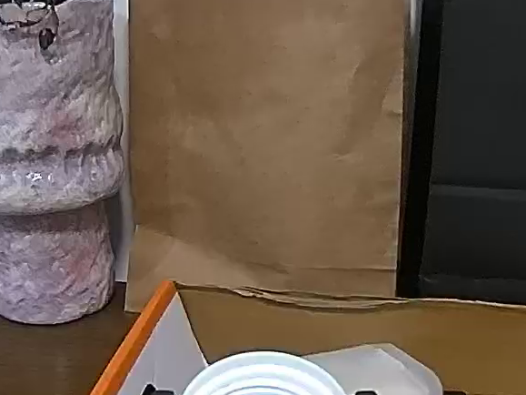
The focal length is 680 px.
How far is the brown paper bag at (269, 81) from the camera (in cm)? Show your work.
Real span ≈ 20.8 cm
Opposite edges: (129, 81), (401, 82)
Span in the image = √((401 − 129)² + (82 − 81)²) = 272 px
Distance = focal length × real span / span in the image = 680 × 20.8 / 272 = 52.0 cm
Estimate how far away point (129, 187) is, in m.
0.566
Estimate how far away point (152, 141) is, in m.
0.519
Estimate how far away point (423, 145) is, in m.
0.455
